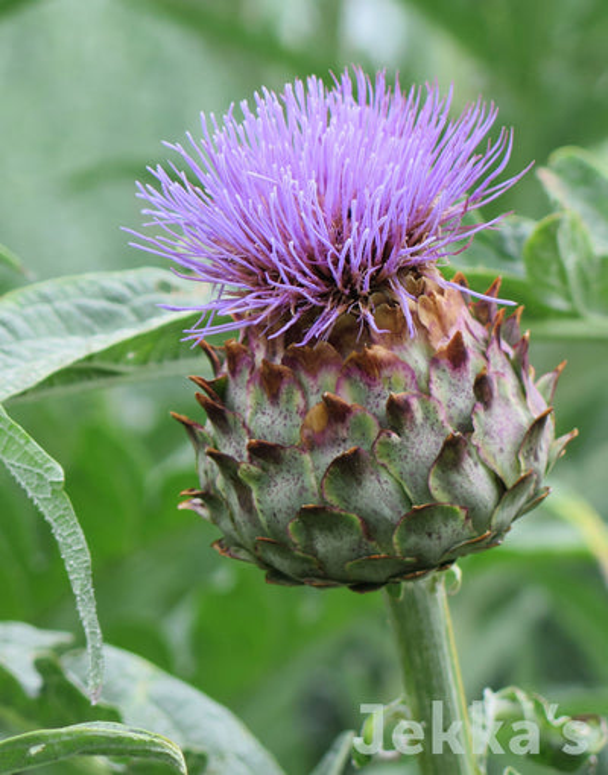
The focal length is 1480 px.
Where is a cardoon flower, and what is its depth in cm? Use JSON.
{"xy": [350, 335], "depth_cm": 24.1}
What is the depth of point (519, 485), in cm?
23.5
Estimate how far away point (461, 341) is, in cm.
23.9
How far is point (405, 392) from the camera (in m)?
0.234
